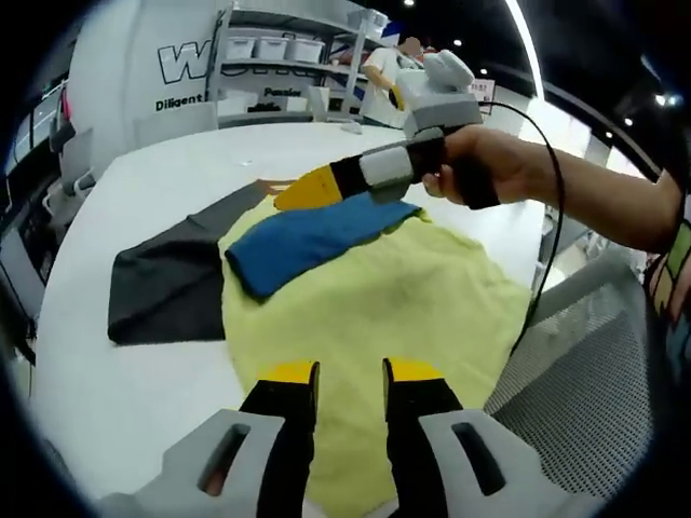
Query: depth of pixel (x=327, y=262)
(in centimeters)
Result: I'd say 24.7 centimeters.
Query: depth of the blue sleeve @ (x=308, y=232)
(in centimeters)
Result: I'd say 27.5 centimeters.
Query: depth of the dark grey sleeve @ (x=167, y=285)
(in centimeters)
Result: I'd say 17.4 centimeters.
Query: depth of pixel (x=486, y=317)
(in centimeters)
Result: I'd say 22.3 centimeters.
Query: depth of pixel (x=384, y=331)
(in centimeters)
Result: I'd say 19.2 centimeters.
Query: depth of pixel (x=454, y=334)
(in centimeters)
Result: I'd say 20.1 centimeters.
